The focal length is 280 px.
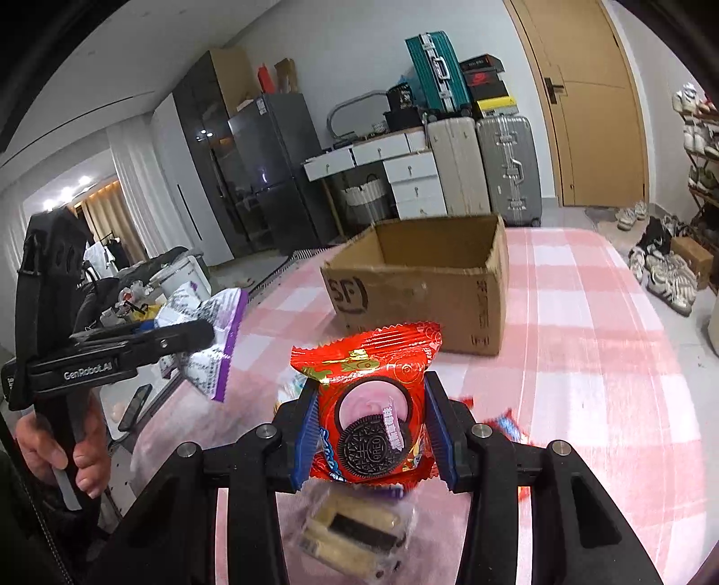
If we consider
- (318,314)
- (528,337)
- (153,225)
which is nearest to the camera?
(528,337)

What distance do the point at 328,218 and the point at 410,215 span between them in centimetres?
95.0

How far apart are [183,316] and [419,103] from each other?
8.277 ft

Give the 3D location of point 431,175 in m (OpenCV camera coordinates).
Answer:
(0.485, -1.108, 2.050)

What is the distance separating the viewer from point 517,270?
0.42m

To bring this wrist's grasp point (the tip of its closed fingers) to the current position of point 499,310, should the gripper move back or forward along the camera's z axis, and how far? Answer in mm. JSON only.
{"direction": "forward", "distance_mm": 128}

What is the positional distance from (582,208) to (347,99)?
270.4 centimetres

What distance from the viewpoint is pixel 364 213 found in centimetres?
245.2

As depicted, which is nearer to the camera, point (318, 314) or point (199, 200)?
point (318, 314)

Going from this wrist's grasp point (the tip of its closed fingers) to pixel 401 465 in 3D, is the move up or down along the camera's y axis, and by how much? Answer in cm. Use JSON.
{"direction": "down", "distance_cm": 2.6}

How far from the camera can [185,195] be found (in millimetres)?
3043

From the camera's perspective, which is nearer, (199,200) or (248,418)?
(248,418)

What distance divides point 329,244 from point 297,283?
232.6 cm

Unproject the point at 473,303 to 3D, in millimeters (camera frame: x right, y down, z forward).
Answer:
(103, -7, 267)

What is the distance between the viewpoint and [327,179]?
8.210 ft

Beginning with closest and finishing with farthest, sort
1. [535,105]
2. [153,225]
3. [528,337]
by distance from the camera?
[528,337]
[535,105]
[153,225]

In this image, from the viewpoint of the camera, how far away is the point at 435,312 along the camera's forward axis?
29.7 cm

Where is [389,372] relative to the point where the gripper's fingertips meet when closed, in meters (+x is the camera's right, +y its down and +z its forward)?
(0.006, -0.012, -0.021)

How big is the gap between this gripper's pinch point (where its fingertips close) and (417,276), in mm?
173

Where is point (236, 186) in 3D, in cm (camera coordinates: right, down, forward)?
(-164.8, -149.4, 281.2)

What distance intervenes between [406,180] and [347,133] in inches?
37.51

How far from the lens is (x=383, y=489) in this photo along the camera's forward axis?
0.19 metres

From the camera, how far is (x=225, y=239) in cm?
343.9

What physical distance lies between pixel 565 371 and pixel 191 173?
4.20 metres

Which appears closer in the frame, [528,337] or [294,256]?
[528,337]

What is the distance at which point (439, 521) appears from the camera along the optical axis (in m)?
0.16

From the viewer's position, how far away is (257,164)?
2.45m
